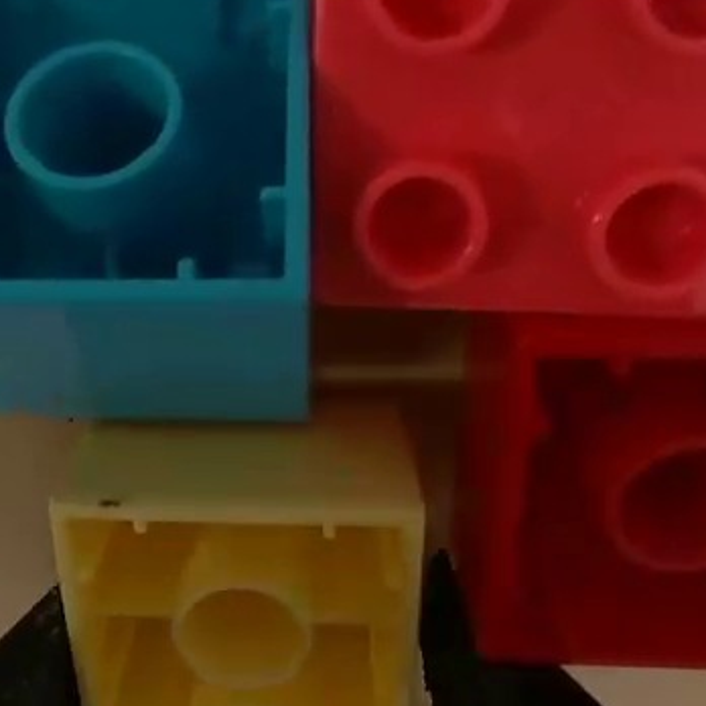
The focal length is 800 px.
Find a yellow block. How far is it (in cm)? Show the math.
Location: (238, 560)
Opposite edges: (65, 607), (416, 607)
Size in the image = 416 - 65 = 351 px
Real size ≈ 3.2 cm
Depth = focal length × real size / size in the image = 800 × 3.2 / 351 = 7.3 cm
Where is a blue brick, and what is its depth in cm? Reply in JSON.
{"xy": [80, 220], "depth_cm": 6.2}
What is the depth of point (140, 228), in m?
0.063
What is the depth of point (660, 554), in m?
0.069
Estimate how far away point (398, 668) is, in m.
0.074
